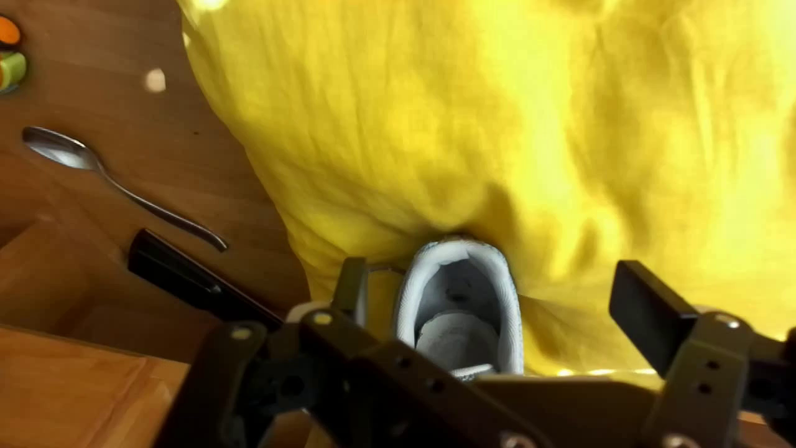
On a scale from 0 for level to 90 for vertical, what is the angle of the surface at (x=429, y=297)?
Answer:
~55°
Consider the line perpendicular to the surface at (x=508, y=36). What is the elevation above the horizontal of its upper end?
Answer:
~60°
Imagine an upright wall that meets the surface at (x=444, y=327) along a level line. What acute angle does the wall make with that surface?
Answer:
~8°
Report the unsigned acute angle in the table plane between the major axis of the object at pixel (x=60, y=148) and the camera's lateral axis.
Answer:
~32°
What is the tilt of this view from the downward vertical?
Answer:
~38°
